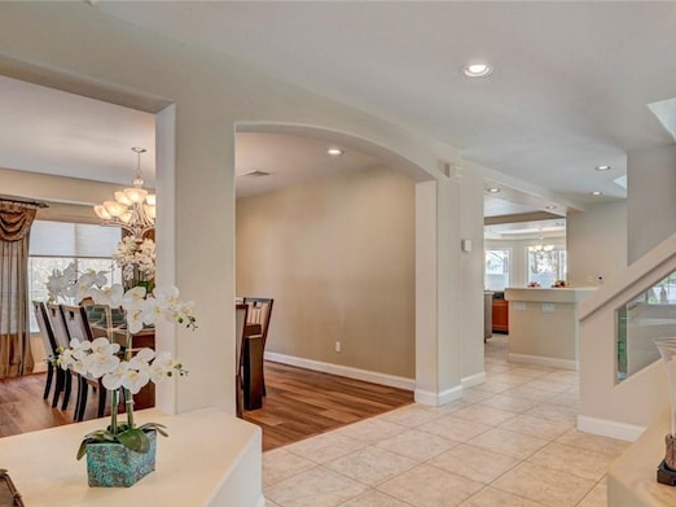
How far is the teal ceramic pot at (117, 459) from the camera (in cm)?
159.6
